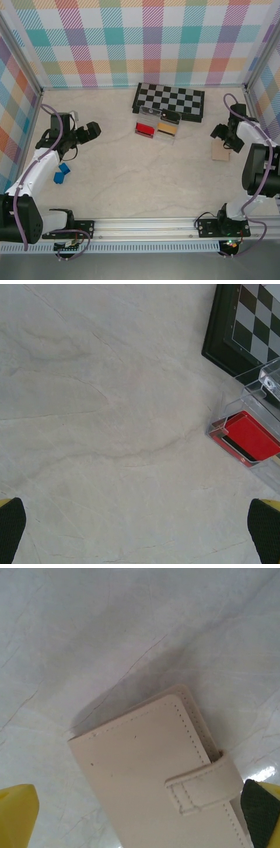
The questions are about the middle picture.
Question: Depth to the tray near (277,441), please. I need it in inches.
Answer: 12.6 inches.

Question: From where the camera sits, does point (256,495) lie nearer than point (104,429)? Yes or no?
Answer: No.

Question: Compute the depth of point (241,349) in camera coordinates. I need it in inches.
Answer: 13.6 inches.

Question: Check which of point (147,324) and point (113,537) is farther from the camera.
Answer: Point (147,324).

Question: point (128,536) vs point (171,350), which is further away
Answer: Point (171,350).

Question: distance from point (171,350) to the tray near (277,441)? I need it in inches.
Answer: 7.7 inches.

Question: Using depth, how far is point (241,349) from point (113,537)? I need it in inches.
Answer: 12.3 inches.

